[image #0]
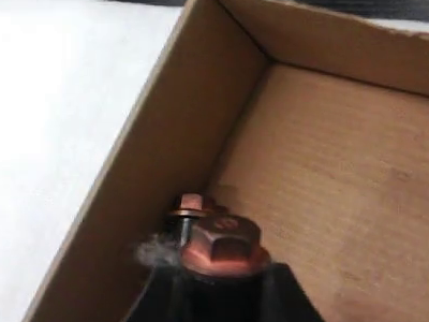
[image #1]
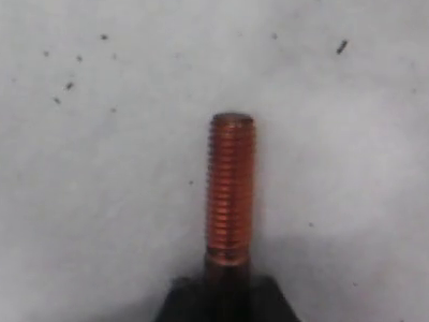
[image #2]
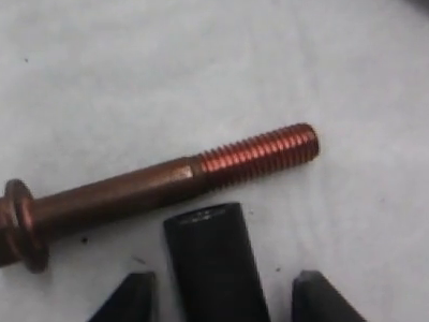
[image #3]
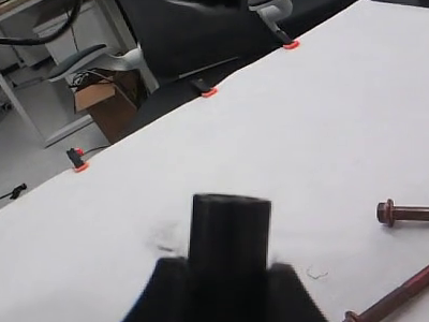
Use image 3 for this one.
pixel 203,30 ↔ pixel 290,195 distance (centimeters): 122.5
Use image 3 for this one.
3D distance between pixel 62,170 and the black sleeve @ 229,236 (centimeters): 245.7
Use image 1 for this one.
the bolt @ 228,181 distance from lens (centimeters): 10.2
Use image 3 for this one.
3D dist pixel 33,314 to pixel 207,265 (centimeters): 40.7
